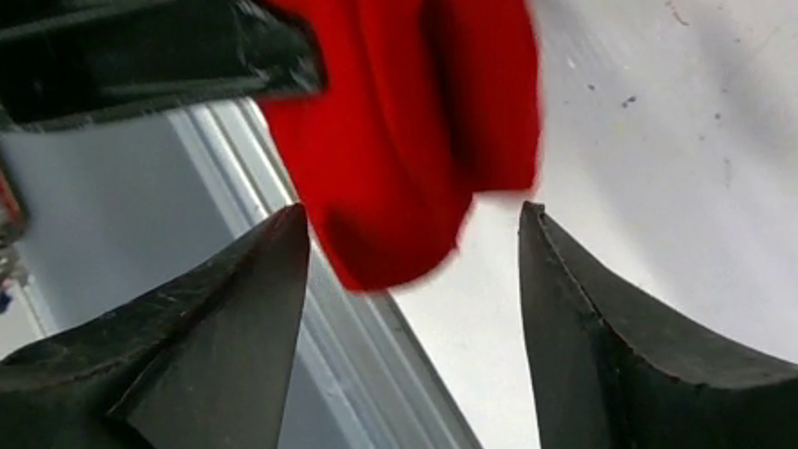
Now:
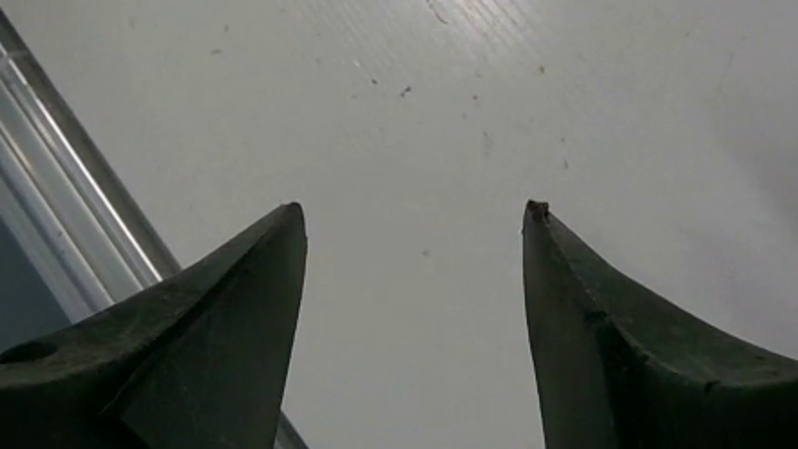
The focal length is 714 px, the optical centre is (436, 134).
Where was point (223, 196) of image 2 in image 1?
hidden
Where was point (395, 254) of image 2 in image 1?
hidden
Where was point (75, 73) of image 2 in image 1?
hidden
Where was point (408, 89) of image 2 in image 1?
[631, 99]
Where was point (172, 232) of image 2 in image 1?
hidden
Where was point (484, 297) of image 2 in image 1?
hidden
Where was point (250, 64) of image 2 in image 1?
hidden
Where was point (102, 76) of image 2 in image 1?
hidden
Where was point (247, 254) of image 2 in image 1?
on the gripper
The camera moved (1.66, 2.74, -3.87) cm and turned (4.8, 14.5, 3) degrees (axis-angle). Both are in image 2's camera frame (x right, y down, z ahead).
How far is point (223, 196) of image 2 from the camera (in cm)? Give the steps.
Same point in image 1: hidden, so can't triangulate
Depth by eye: about 37.5 cm
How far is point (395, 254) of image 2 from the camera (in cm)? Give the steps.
Same point in image 1: hidden, so can't triangulate
Depth by eye: about 33.5 cm
